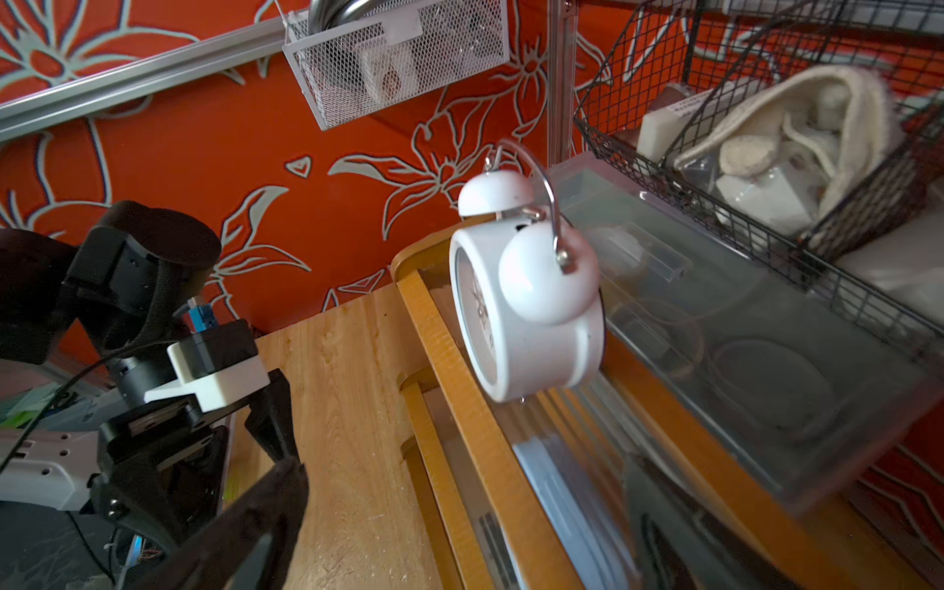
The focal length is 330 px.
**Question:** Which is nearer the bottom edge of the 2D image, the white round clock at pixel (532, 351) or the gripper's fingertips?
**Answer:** The gripper's fingertips are closer to the bottom edge than the white round clock at pixel (532, 351).

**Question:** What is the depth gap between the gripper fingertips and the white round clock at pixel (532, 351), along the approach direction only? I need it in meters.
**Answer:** That'd be 0.044 meters.

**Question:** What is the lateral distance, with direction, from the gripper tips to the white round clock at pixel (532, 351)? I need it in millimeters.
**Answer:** Maybe 27 millimeters right.

